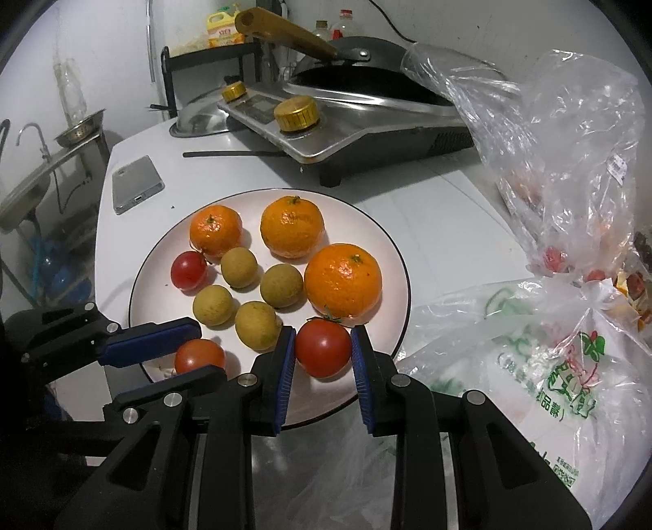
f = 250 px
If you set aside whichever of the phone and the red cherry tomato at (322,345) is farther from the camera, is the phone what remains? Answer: No.
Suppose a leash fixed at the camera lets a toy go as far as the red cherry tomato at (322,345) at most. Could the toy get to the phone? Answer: No.
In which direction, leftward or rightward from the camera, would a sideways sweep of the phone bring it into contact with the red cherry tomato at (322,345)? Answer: Rightward.
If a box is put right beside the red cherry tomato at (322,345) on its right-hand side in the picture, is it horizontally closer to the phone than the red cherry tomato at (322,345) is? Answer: No.
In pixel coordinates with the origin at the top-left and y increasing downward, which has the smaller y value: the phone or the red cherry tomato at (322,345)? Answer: The phone.
